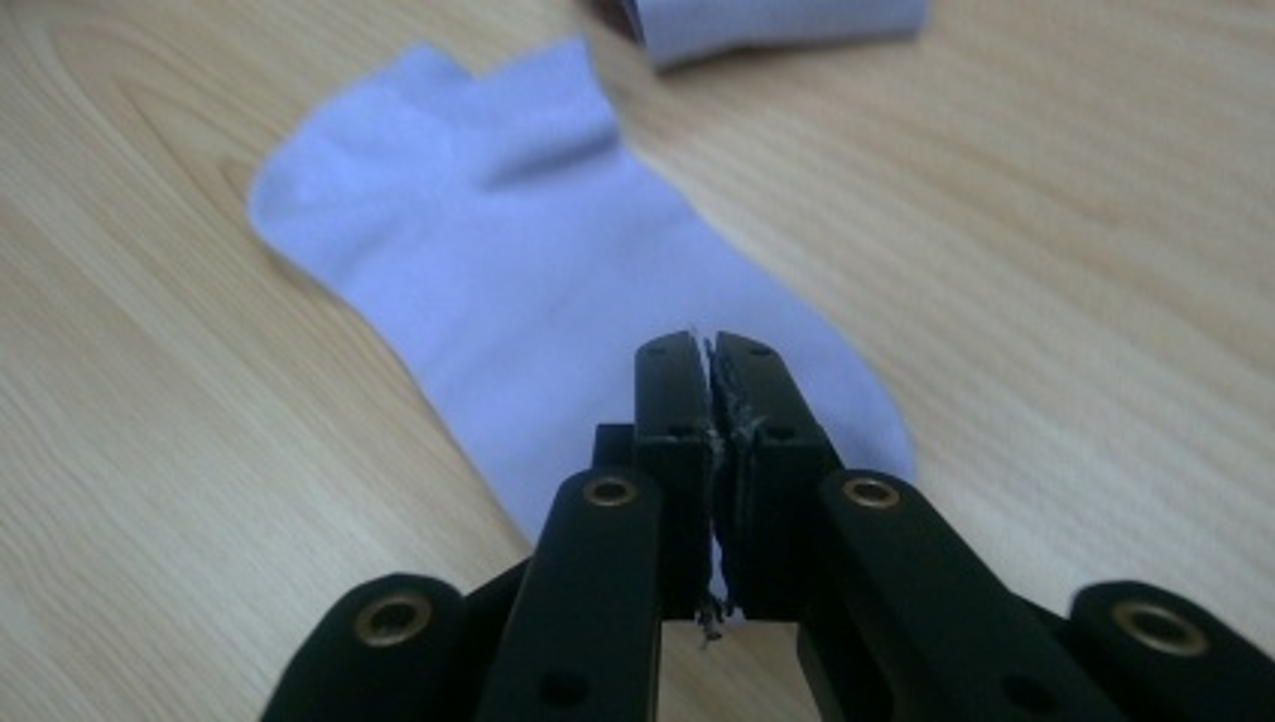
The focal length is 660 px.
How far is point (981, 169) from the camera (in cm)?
17.5
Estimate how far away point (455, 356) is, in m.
0.16
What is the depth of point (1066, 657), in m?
0.05
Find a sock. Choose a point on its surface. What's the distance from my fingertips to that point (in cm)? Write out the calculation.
Where the fingertips would meet: at (688, 398), depth ≈ 11.2 cm
Sock: at (458, 197), depth ≈ 17.6 cm
Forward = object depth - fingertip depth = 17.6 - 11.2 = 6.4 cm
Right of the fingertips ≈ -5.7 cm
Down from the fingertips ≈ -5.0 cm
Distance = √(forward² + right² + down²) = √(6.4² + (-5.7)² + (-5.0)²) = 9.9 cm
